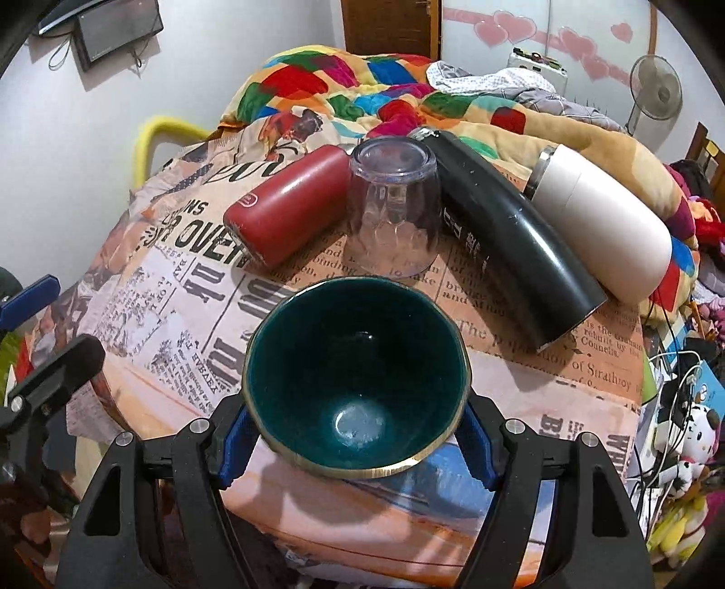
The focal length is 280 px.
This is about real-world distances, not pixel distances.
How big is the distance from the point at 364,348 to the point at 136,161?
132.7 cm

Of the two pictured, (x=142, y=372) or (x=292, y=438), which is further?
(x=142, y=372)

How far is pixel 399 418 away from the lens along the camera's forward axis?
119mm

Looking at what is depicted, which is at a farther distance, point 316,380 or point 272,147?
point 272,147

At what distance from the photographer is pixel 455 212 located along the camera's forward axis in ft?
0.597

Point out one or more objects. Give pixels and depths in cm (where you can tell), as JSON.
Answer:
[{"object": "newspaper-print cloth", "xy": [190, 326], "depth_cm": 20.4}, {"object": "black bottle", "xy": [512, 245], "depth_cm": 14.5}, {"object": "red bottle", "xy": [286, 211], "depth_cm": 18.5}, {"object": "clear glass", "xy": [392, 213]}, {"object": "dark teal cup", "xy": [356, 376], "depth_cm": 12.7}, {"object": "white bottle", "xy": [603, 222]}]

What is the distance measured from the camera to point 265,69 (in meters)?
0.564

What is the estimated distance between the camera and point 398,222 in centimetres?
16.3

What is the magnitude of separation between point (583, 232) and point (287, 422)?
0.224 m

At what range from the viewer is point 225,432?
0.073 metres

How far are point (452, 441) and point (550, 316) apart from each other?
92 mm

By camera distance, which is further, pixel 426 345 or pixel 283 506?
pixel 283 506

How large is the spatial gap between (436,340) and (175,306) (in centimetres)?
22.5

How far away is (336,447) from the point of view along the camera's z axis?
0.377 feet

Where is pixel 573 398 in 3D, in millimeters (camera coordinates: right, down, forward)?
(152, 69, 140)

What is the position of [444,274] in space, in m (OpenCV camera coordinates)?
(0.068, -0.018, 0.201)

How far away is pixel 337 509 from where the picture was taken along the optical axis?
130 millimetres

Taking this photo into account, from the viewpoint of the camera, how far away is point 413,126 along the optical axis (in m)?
0.459
